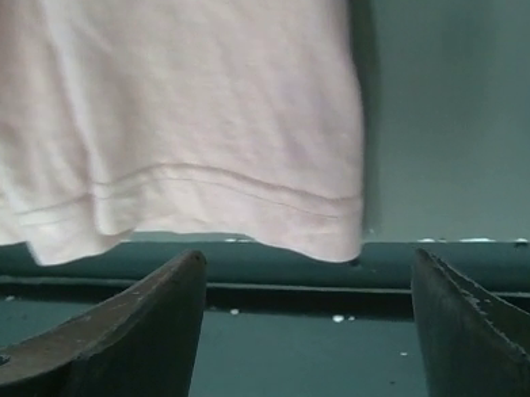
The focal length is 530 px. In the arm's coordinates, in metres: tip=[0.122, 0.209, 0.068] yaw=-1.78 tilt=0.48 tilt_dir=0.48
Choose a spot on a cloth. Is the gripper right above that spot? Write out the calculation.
Cloth: at (121, 60)
Going straight down, the gripper lands at: (350, 184)
Offset right in the image ~ -0.086 m
Offset up in the image ~ 0.037 m
Image right, in the arm's axes = (cos(yaw), sin(yaw)) = (cos(-1.78), sin(-1.78)) = (-0.208, -0.978)
Image up, in the arm's axes = (-sin(yaw), cos(yaw)) = (0.978, -0.208)
Move = offset right * image right + offset up * image up = -0.086 * (-0.208, -0.978) + 0.037 * (0.978, -0.208) = (0.054, 0.076) m
Goal = tip + move = (0.122, 0.209) + (0.054, 0.076) = (0.176, 0.285) m
Length of the move = sqrt(0.054**2 + 0.076**2) = 0.093 m
Lined up (within 0.02 m)? 0.093 >= 0.02, so no
